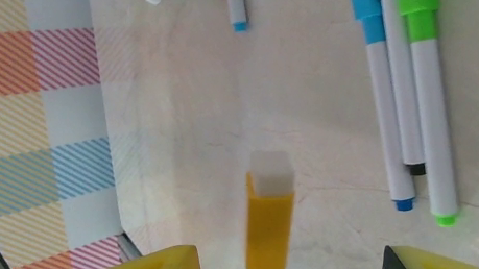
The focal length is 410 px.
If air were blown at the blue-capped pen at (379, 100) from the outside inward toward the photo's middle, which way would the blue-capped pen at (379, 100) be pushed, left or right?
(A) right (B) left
B
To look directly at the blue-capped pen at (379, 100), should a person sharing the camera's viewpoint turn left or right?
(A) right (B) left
A
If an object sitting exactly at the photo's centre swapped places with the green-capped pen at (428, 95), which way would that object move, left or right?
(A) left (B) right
B
